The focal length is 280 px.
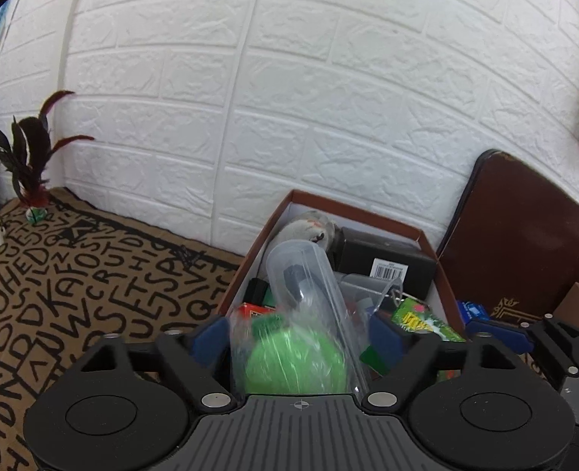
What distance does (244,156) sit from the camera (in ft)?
1.127

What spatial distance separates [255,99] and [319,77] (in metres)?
0.080

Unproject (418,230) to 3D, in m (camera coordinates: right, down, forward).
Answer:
(0.167, -0.007, 0.340)

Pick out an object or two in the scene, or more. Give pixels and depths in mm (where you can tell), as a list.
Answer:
- letter-print mat [80,281]: 263 mm
- feather shuttlecock [34,190]
- brown container [348,210]: 350 mm
- brown board [515,239]: 319 mm
- bagged green ball [295,366]: 116 mm
- grey soft toy [311,228]: 239 mm

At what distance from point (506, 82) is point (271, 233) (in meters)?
0.354

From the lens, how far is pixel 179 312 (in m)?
0.277

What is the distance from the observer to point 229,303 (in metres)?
0.178

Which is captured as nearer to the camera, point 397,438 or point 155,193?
point 397,438

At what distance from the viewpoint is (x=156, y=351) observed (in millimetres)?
84

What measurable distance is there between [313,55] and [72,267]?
38.4 cm

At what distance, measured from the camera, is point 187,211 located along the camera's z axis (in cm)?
39.0

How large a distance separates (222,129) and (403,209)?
0.829ft

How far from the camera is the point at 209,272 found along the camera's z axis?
34.7cm

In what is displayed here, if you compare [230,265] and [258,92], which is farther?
[230,265]

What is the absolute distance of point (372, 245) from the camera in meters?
0.268

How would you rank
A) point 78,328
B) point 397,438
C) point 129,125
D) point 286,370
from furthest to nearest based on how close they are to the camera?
point 129,125
point 78,328
point 286,370
point 397,438

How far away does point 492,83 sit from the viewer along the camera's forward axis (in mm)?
246

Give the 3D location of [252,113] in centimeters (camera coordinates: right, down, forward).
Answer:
(-4.6, -14.7, 31.7)
